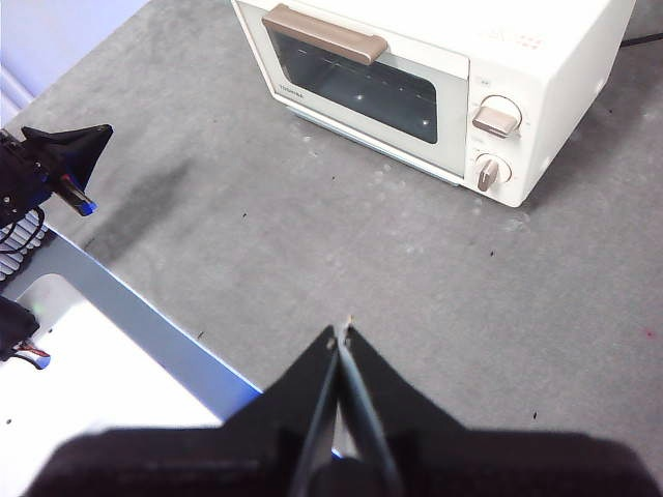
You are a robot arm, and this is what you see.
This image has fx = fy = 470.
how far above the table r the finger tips I'd estimate 33.6 centimeters.
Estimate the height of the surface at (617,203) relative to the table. It's 0.0 centimeters up.
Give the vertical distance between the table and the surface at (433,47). Its height is 20.0 centimeters.
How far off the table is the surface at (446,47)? Its height is 20.3 centimeters.
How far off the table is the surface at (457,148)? Its height is 8.1 centimeters.
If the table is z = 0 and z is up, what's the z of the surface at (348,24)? Its height is 19.4 centimeters.
